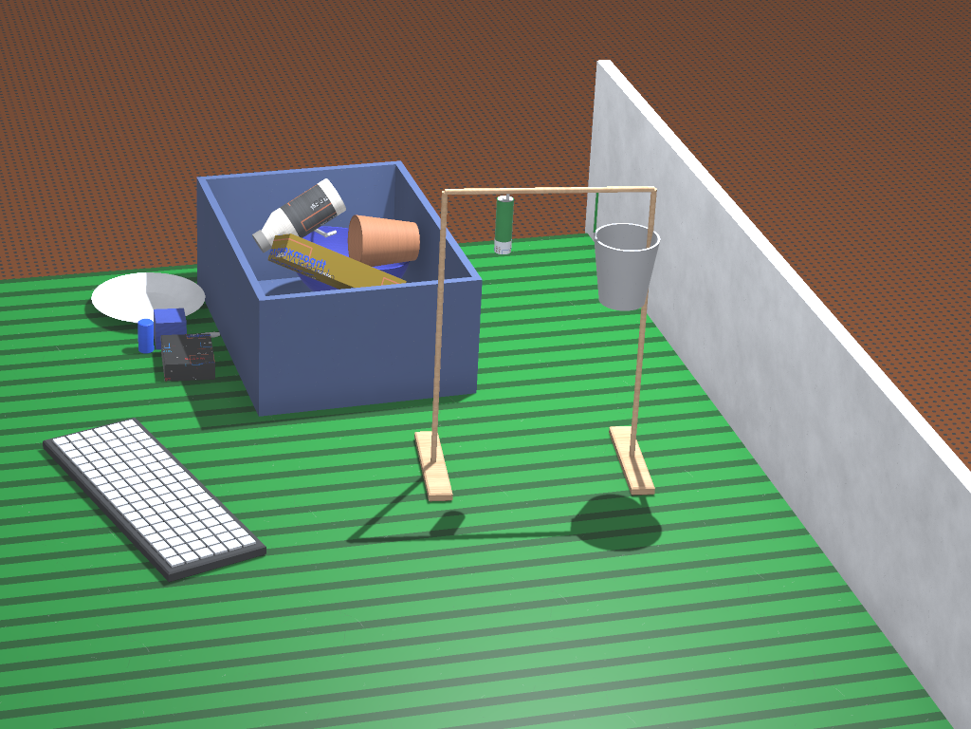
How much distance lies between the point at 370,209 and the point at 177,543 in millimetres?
823

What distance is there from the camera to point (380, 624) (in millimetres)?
2964

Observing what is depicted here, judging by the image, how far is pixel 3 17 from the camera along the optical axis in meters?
6.419

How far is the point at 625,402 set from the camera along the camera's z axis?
11.364 feet

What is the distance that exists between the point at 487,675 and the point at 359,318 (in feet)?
2.133

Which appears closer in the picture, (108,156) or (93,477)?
(93,477)

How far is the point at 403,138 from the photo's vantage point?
585.6 centimetres

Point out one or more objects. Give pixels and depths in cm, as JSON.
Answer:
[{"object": "bottle", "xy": [302, 214], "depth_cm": 356.0}]

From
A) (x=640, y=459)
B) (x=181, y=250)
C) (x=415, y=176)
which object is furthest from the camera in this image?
(x=415, y=176)

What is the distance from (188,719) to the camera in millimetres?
2784

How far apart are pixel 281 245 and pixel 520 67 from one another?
2940 mm

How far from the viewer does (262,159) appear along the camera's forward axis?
570.9 centimetres

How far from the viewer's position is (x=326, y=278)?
11.303 ft

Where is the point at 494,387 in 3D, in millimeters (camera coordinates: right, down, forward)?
(12, 31, 3485)

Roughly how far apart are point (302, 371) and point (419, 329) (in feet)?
0.537

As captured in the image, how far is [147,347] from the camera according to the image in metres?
3.520

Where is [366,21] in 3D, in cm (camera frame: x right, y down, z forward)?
(-30.1, -86.8, 651.5)
